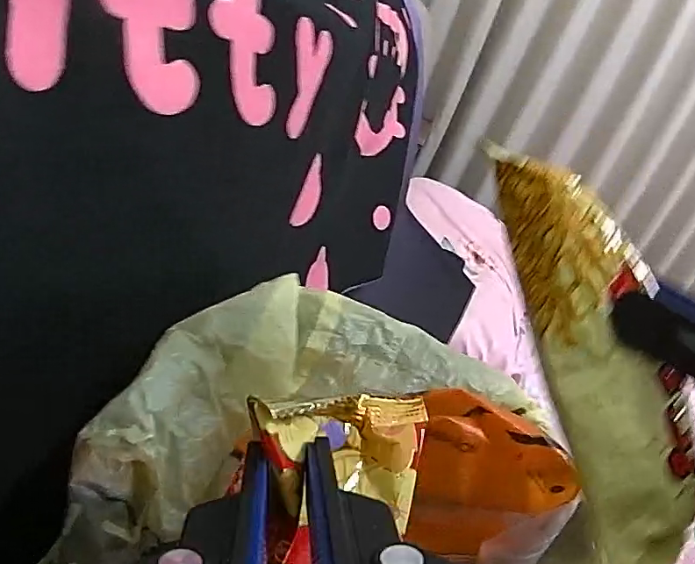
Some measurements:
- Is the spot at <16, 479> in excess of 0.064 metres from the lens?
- Yes.
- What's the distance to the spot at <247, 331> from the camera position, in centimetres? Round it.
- 22 centimetres.
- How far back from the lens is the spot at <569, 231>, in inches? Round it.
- 6 inches.
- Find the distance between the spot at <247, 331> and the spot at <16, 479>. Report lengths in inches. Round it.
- 4 inches.
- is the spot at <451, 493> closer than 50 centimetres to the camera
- Yes.
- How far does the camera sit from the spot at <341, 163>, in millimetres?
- 511 millimetres.
